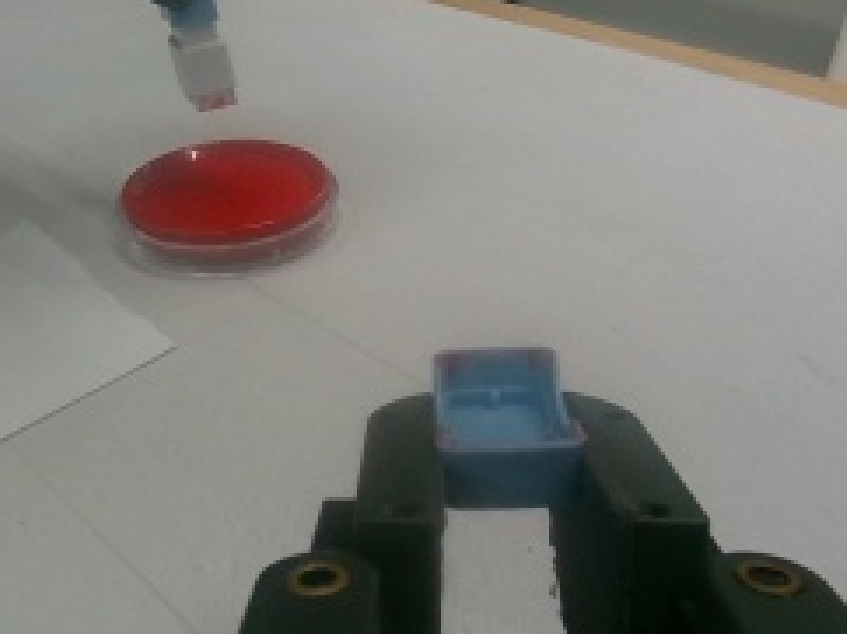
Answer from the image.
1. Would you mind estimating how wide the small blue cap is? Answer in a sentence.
The physical width of the small blue cap comes out to 18 mm.
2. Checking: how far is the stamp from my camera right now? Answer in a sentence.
The distance from the camera to the stamp is 245 mm.
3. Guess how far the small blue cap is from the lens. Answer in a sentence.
In this image, the depth of the small blue cap is roughly 102 mm.
